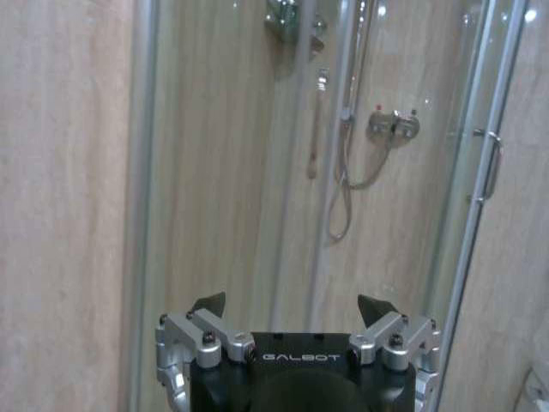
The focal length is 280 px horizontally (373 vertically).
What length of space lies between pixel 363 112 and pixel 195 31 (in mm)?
807

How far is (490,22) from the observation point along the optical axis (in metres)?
1.063

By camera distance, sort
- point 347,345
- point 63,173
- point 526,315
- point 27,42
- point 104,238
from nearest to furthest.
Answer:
point 347,345
point 27,42
point 63,173
point 104,238
point 526,315

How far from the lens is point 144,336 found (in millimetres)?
739

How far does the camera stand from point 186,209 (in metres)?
0.865

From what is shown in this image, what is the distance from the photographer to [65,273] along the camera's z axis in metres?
0.556

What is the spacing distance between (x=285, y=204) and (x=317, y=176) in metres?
0.201

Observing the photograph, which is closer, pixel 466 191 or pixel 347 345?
pixel 347 345

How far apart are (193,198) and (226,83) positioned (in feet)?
1.090

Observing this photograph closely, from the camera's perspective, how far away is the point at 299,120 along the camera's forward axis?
4.531 ft

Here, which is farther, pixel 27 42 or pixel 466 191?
pixel 466 191

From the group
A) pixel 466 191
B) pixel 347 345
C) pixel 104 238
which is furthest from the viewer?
pixel 466 191

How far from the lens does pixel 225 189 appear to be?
110.9cm

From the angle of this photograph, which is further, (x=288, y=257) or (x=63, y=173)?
(x=288, y=257)

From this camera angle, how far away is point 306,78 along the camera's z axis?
135.2 cm

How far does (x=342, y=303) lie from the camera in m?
1.394

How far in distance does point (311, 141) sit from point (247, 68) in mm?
425

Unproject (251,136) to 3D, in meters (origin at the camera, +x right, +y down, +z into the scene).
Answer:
(-0.120, -0.243, 1.243)

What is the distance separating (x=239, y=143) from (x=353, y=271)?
0.714m

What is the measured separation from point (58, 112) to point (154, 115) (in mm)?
191

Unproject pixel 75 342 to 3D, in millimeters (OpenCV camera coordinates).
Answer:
(-439, 214, 598)

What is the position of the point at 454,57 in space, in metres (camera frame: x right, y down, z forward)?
(0.728, -0.471, 1.150)

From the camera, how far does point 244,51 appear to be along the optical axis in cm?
107.0
